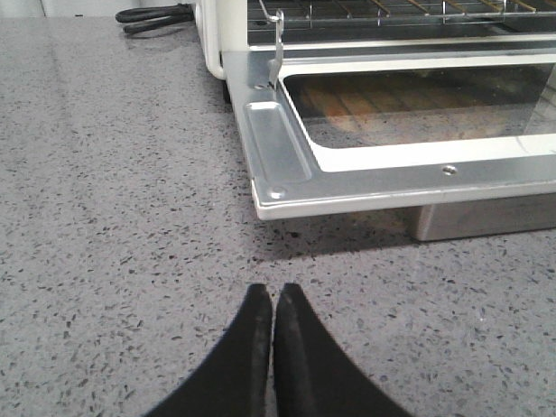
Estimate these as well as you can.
greater camera distance (the surface at <397, 371>, the surface at <27, 191>)	surface at <27, 191>
the surface at <445, 270> depth estimate (cm)	19.3
more distant of the surface at <101, 230> / the surface at <534, 404>	surface at <101, 230>
farther of the surface at <85, 362> and the surface at <368, 169>	surface at <368, 169>
measured distance the surface at <534, 404> to the surface at <27, 191> (cm)	24.4
